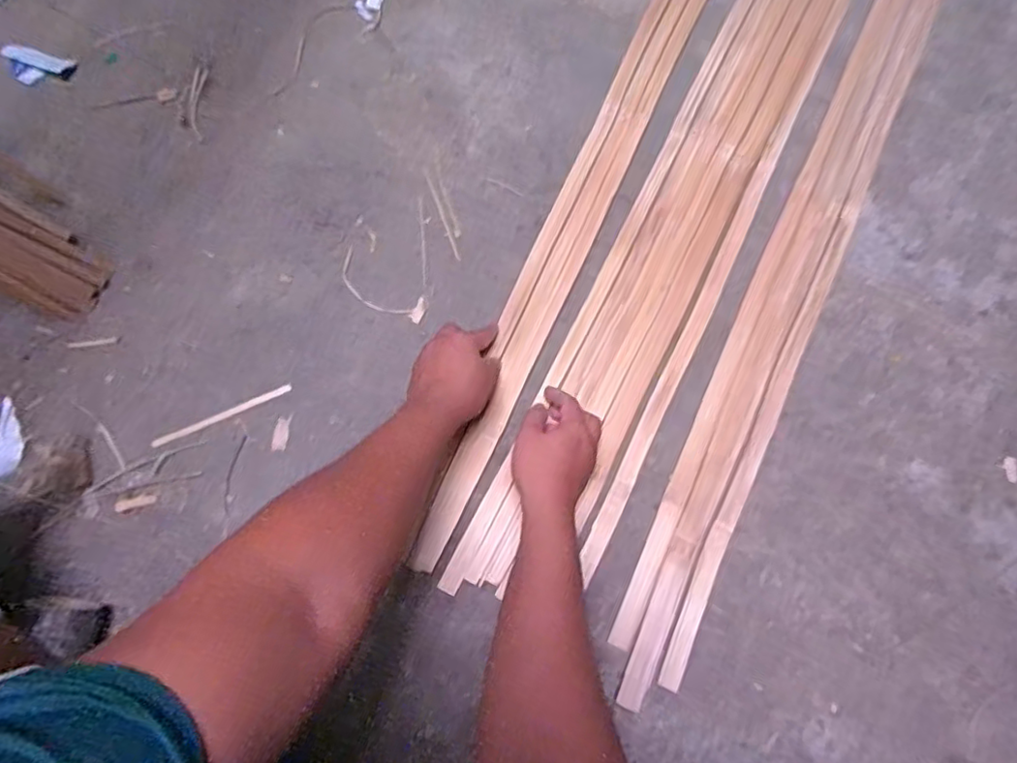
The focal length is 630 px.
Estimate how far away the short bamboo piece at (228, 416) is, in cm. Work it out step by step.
Opposite edges: (150, 446), (292, 387)
Physical size ≈ 16.7 cm
Apparent size = √((292 - 150)² + (446 - 387)²) = 154 px
Depth = focal length · physical size / apparent size = 630 · 16.7 / 154 = 68.3 cm
